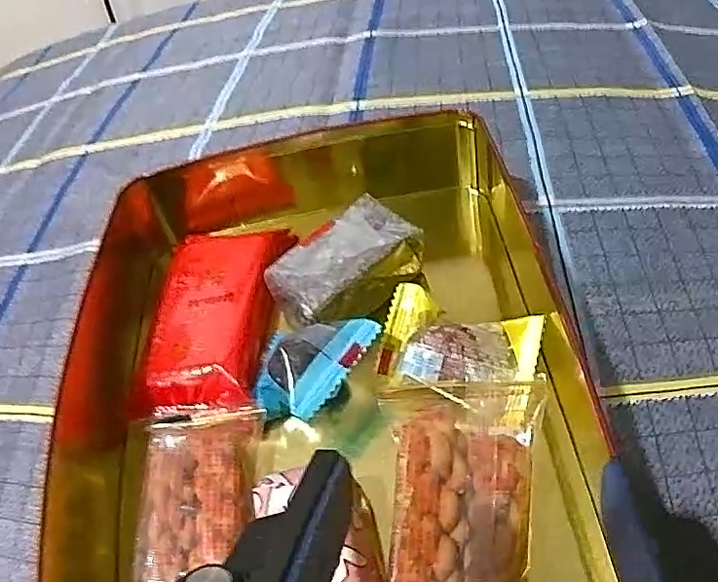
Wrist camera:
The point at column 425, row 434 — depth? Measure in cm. 18.8 cm.
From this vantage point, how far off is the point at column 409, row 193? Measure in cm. 29.7 cm.
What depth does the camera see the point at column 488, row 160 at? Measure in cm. 24.8 cm.
